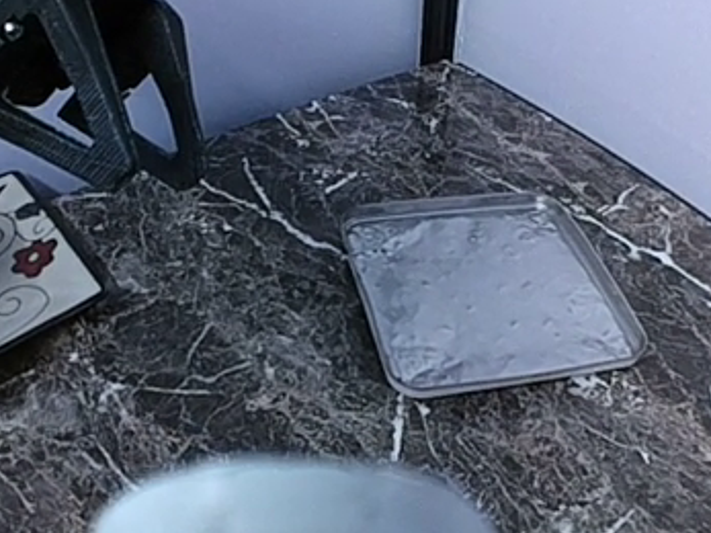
how far away is pixel (519, 513) from the camera in this shot
14.5 in
How much farther from the camera is pixel (162, 283) than pixel (5, 372)?
2.8 in
How far is pixel (25, 144) from where the picture was taken?
8.4 in
What distance is there between pixel (519, 513) and pixel (318, 265)?
9.2 in
Which would the camera see as farther away: pixel (523, 482) or pixel (318, 265)?
pixel (318, 265)
